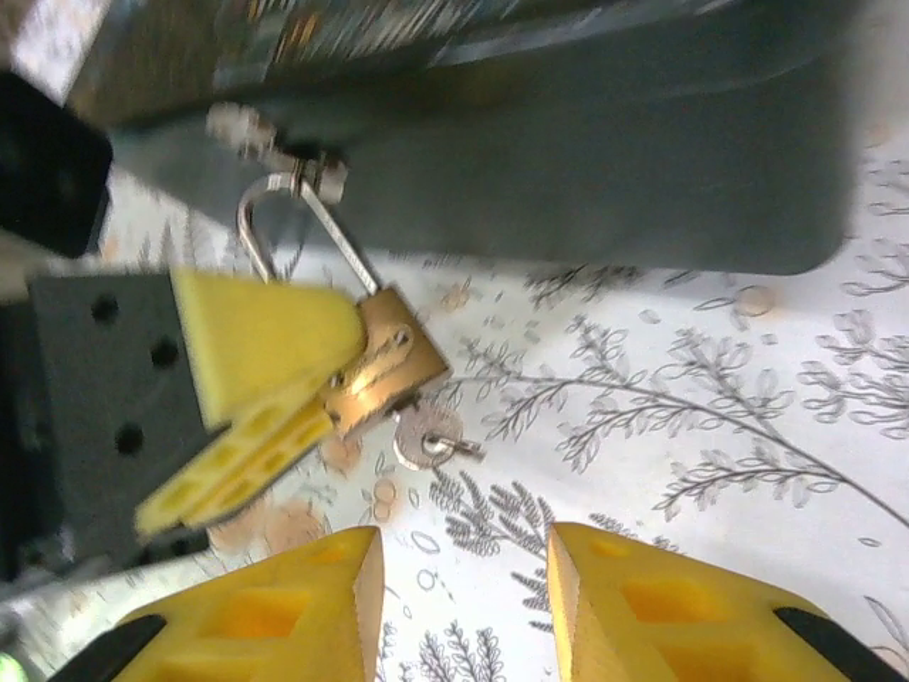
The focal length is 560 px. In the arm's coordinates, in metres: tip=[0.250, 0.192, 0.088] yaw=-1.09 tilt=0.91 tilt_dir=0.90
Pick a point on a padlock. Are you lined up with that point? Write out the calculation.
Padlock: at (387, 367)
Spot straight below the gripper: (589, 551)
Gap right in the picture ≈ -0.024 m
Gap up in the picture ≈ 0.040 m
Picture right, in the arm's axes = (cos(yaw), sin(yaw)) = (cos(-1.09), sin(-1.09)) = (0.462, -0.887)
Picture up, in the arm's axes = (-sin(yaw), cos(yaw)) = (0.887, 0.462)
Move = gap right · picture right + gap up · picture up = -0.024 · (0.462, -0.887) + 0.040 · (0.887, 0.462) = (0.024, 0.040) m
New position = tip + move = (0.250, 0.192) + (0.024, 0.040) = (0.274, 0.232) m
Distance to move = √(0.024² + 0.040²) = 0.047 m
Lined up (within 0.02 m)? 0.047 ≥ 0.02, so no
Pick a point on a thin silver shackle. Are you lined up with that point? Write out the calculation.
Thin silver shackle: at (264, 216)
Spot straight below the gripper: (589, 551)
Gap right in the picture ≈ -0.110 m
Gap up in the picture ≈ 0.128 m
Picture right, in the arm's axes = (cos(yaw), sin(yaw)) = (cos(-1.09), sin(-1.09)) = (0.462, -0.887)
Picture up, in the arm's axes = (-sin(yaw), cos(yaw)) = (0.887, 0.462)
Move = gap right · picture right + gap up · picture up = -0.110 · (0.462, -0.887) + 0.128 · (0.887, 0.462) = (0.063, 0.157) m
New position = tip + move = (0.250, 0.192) + (0.063, 0.157) = (0.313, 0.349) m
Distance to move = √(0.063² + 0.157²) = 0.169 m
Lined up (within 0.02 m)? 0.169 ≥ 0.02, so no
